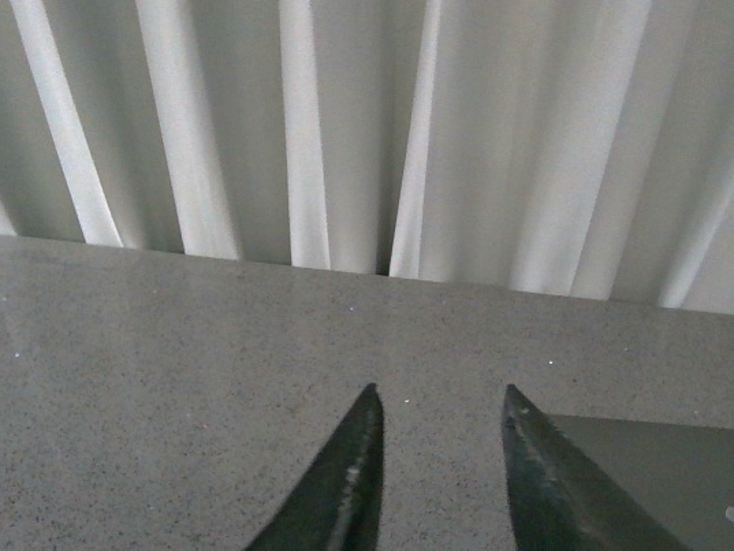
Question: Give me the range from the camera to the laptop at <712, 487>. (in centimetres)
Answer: 42.1

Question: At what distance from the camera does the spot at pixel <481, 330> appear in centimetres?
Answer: 60.6

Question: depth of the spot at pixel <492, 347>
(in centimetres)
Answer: 57.8

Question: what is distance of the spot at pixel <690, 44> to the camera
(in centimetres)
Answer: 51.7

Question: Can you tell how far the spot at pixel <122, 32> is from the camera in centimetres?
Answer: 60.2

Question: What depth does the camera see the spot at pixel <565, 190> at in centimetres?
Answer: 60.0

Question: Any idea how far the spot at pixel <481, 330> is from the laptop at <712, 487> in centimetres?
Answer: 26.1

